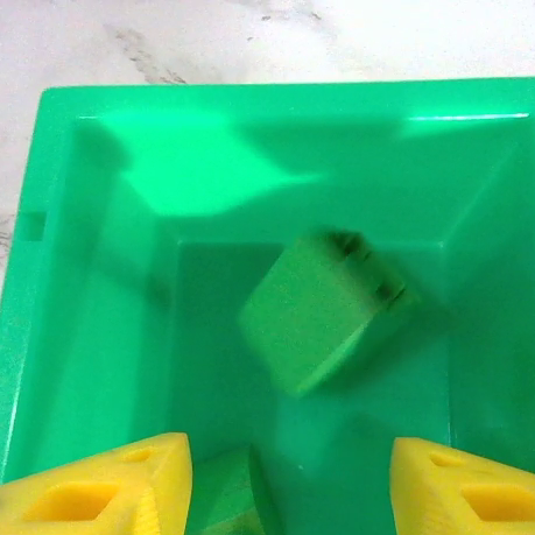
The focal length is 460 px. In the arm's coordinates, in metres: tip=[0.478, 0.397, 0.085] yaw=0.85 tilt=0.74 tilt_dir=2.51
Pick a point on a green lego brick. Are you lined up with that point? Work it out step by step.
Green lego brick: pixel (233, 518)
Going straight down, the gripper lands at: (307, 448)
Gap right in the picture ~ -0.017 m
Gap up in the picture ~ -0.015 m
Picture right, in the arm's axes = (cos(yaw), sin(yaw)) = (cos(0.85), sin(0.85)) = (0.660, 0.751)
Picture up, in the arm's axes = (-sin(yaw), cos(yaw)) = (-0.751, 0.660)
Move = gap right * picture right + gap up * picture up = -0.017 * (0.660, 0.751) + (-0.015) * (-0.751, 0.660) = (0.000, -0.023) m
Target = tip + move = (0.478, 0.397) + (0.000, -0.023) = (0.478, 0.374) m
Distance to move = sqrt(0.000**2 + (-0.023)**2) = 0.023 m
Lined up (within 0.02 m)? 0.023 >= 0.02, so no
